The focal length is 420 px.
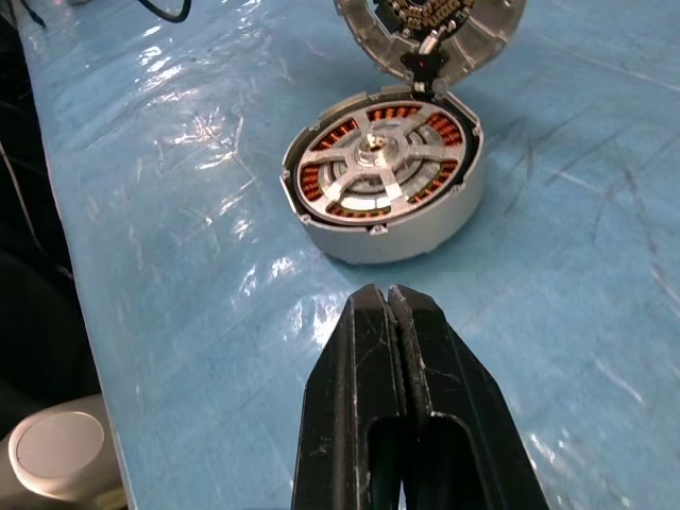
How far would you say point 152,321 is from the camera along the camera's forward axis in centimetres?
22.4

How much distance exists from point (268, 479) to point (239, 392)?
0.127 feet

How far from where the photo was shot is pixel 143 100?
0.397 m

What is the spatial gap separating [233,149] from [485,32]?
0.180 m

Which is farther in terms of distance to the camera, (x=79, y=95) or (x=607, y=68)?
(x=79, y=95)

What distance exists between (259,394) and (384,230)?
87 mm

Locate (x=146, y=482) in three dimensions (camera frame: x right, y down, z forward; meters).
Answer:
(-0.079, 0.094, 0.173)

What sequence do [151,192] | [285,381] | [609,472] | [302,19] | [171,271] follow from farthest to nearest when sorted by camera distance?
[302,19], [151,192], [171,271], [285,381], [609,472]

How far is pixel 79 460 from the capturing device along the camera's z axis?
327 millimetres

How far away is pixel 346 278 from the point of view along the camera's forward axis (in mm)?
198

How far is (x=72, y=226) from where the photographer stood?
1.019ft

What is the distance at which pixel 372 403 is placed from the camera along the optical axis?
62mm

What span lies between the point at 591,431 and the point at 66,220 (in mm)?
355

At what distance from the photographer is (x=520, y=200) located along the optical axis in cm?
18.9

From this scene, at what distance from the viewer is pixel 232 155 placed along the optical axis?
0.951 ft

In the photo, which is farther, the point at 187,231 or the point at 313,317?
the point at 187,231

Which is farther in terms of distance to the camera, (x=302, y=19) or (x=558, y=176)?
(x=302, y=19)

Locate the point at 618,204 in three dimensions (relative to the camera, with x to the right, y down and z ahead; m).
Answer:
(0.117, -0.022, 0.171)

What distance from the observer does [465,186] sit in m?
0.169

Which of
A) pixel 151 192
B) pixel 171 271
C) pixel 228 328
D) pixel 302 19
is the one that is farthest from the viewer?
pixel 302 19

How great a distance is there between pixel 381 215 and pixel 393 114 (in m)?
0.060

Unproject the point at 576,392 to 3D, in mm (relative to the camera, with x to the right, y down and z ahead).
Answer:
(80, 45, 139)

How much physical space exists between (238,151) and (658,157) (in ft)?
0.773
